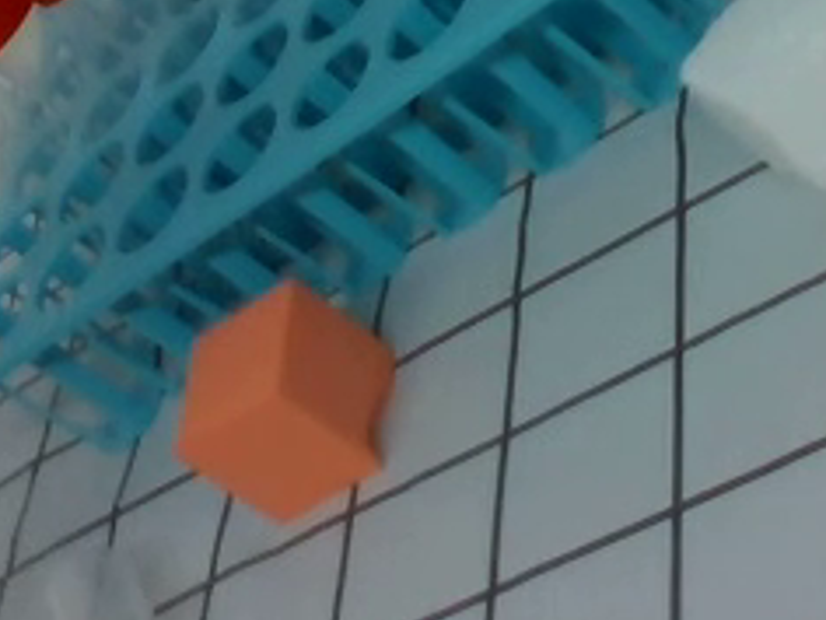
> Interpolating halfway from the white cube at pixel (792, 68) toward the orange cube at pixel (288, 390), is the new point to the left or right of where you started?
left
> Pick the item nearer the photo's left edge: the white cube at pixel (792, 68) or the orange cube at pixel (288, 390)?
the orange cube
